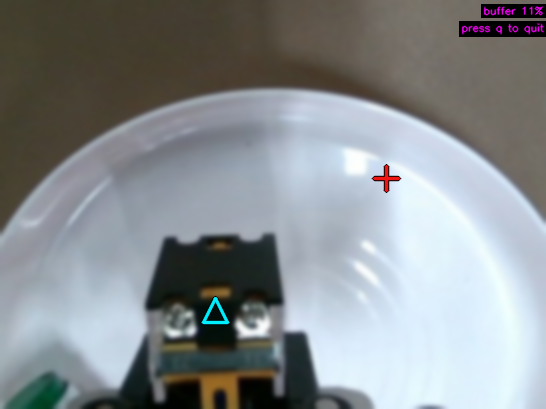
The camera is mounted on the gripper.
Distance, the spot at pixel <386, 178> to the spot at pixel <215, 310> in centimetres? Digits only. 7.3
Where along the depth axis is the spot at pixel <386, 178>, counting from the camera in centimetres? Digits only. 16.8
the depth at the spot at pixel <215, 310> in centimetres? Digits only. 11.9
